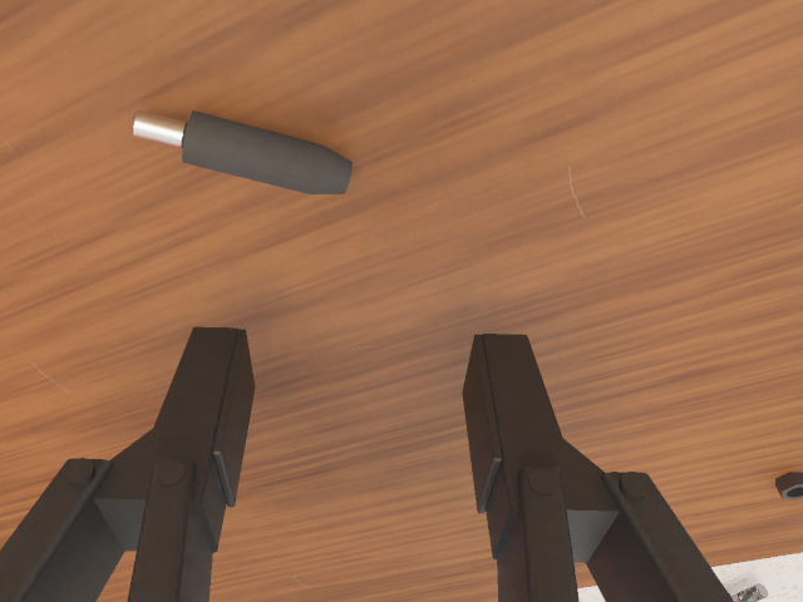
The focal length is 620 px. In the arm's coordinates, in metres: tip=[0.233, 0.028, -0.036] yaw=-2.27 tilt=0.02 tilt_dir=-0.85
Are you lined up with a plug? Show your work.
Plug: at (249, 152)
Spot straight below the gripper: (361, 273)
Gap right in the image ≈ -0.022 m
Gap up in the image ≈ 0.039 m
Image right, in the arm's axes = (cos(yaw), sin(yaw)) = (cos(-2.27), sin(-2.27)) = (-0.644, -0.765)
Image up, in the arm's axes = (-sin(yaw), cos(yaw)) = (0.765, -0.644)
Move = gap right × image right + gap up × image up = -0.022 × (-0.644, -0.765) + 0.039 × (0.765, -0.644) = (0.044, -0.008) m
Target = tip + move = (0.233, 0.028) + (0.044, -0.008) = (0.277, 0.020) m
Length of the move = √(0.044² + (-0.008)²) = 0.045 m
Lined up (within 0.02 m)? 0.045 ≥ 0.02, so no
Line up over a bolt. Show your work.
Bolt: at (750, 593)
Spot straight below the gripper: (361, 273)
Gap right in the image ≈ 0.171 m
Gap up in the image ≈ -0.170 m
Image right, in the arm's axes = (cos(yaw), sin(yaw)) = (cos(-2.27), sin(-2.27)) = (-0.644, -0.765)
Image up, in the arm's axes = (-sin(yaw), cos(yaw)) = (0.765, -0.644)
Move = gap right × image right + gap up × image up = 0.171 × (-0.644, -0.765) + (-0.170) × (0.765, -0.644) = (-0.240, -0.021) m
Target = tip + move = (0.233, 0.028) + (-0.240, -0.021) = (-0.007, 0.007) m
Length of the move = √((-0.240)² + (-0.021)²) = 0.241 m
Lined up already (within 0.02 m)? 0.241 ≥ 0.02, so no
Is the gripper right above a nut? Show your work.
Nut: at (793, 485)
Spot straight below the gripper: (361, 273)
Gap right in the image ≈ 0.149 m
Gap up in the image ≈ -0.087 m
Image right, in the arm's axes = (cos(yaw), sin(yaw)) = (cos(-2.27), sin(-2.27)) = (-0.644, -0.765)
Image up, in the arm's axes = (-sin(yaw), cos(yaw)) = (0.765, -0.644)
Move = gap right × image right + gap up × image up = 0.149 × (-0.644, -0.765) + (-0.087) × (0.765, -0.644) = (-0.163, -0.058) m
Target = tip + move = (0.233, 0.028) + (-0.163, -0.058) = (0.070, -0.030) m
Length of the move = √((-0.163)² + (-0.058)²) = 0.173 m
Lined up (within 0.02 m)? 0.173 ≥ 0.02, so no
